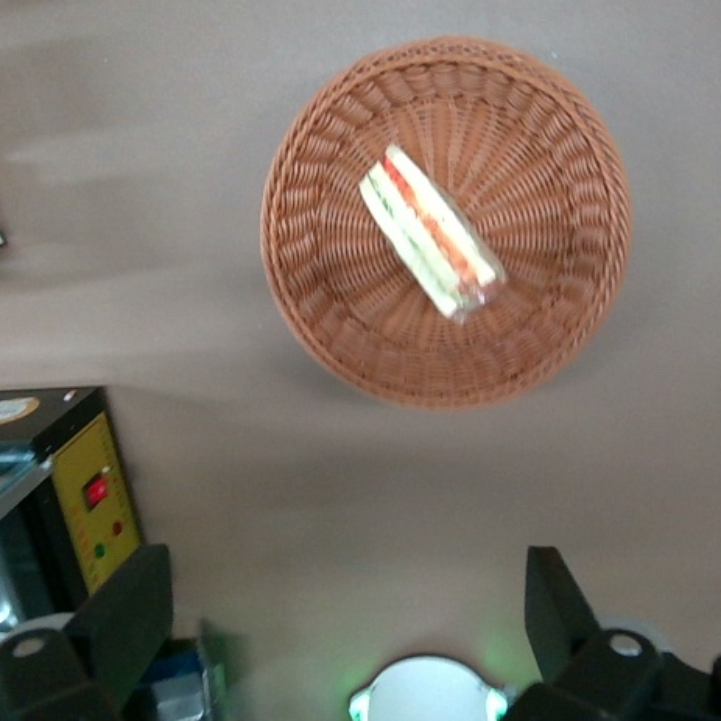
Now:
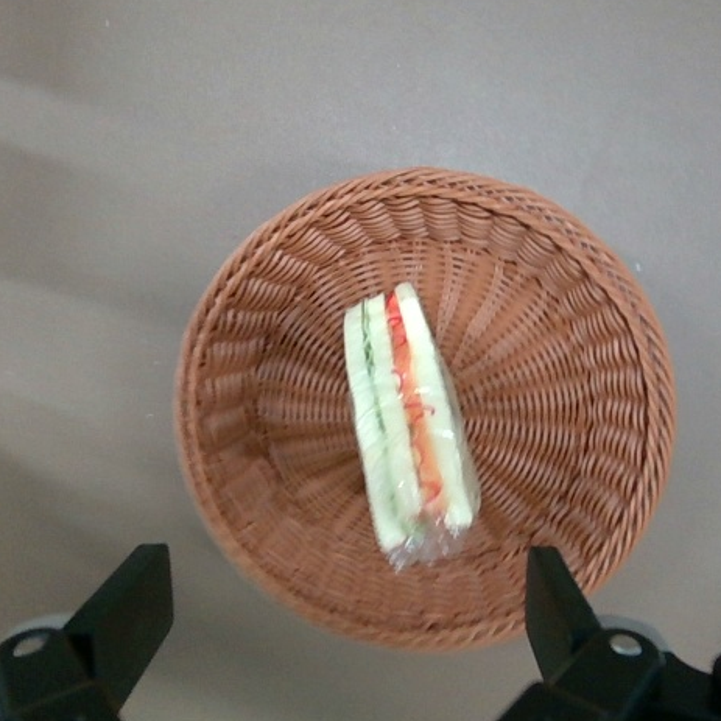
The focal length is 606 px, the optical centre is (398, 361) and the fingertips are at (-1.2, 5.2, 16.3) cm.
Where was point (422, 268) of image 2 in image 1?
[398, 130]
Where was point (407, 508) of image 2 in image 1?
[451, 283]
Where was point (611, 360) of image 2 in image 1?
[558, 133]
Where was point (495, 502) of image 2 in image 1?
[522, 276]
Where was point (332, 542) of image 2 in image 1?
[422, 355]
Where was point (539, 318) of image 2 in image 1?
[496, 127]
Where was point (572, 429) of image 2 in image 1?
[554, 198]
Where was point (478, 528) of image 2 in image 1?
[518, 299]
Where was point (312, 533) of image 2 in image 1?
[405, 354]
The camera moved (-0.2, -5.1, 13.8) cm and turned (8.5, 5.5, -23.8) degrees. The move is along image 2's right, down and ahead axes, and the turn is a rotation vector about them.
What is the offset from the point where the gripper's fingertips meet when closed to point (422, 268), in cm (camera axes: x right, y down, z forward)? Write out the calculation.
Same point in image 1: (398, 130)
Lens distortion: small
With the camera's turn undone = (398, 130) rotated by (-8.5, -5.5, 23.8) degrees = (414, 233)
Disparity in y = 233 - 268 = -35 px
Pixels from centre = 233 - 361 = -128 px
Depth = (focal length · move down - pixels from centre · move ahead) / disparity = (606 · (-5.1) - (-128) · 13.8) / (-35) = (-3090.6 - (-1766.4)) / (-35) = -1324.2 / (-35) = 37.8 cm
Right of the camera = (x - centre x) · depth / focal length = (422 - 398) · 37.8 / 606 = 1.5 cm
Down from the camera = (y - centre y) · depth / focal length = (268 - 361) · 37.8 / 606 = -5.8 cm
Offset = (right, down, depth) - fingertips = (1.5, -5.8, 37.8) - (-1.2, 5.2, 16.3) = (2.7, -11.0, 21.5) cm
Would closing now pinch that exact spot? no
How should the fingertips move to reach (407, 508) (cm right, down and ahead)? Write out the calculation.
Same point in image 1: (451, 283)
Lens distortion: small
With the camera's turn undone = (451, 283) rotated by (-8.5, -5.5, 23.8) degrees = (402, 387)
Disparity in y = 387 - 508 = -121 px
Pixels from centre = 387 - 361 = 26 px
Depth = (focal length · move down - pixels from centre · move ahead) / disparity = (606 · (-5.1) - 26 · 13.8) / (-121) = (-3090.6 - 358.8) / (-121) = -3449.4 / (-121) = 28.5 cm
Right of the camera = (x - centre x) · depth / focal length = (407 - 398) · 28.5 / 606 = 0.4 cm
Down from the camera = (y - centre y) · depth / focal length = (508 - 361) · 28.5 / 606 = 6.9 cm
Offset = (right, down, depth) - fingertips = (0.4, 6.9, 28.5) - (-1.2, 5.2, 16.3) = (1.6, 1.7, 12.2) cm
Would closing now pinch that exact spot? no
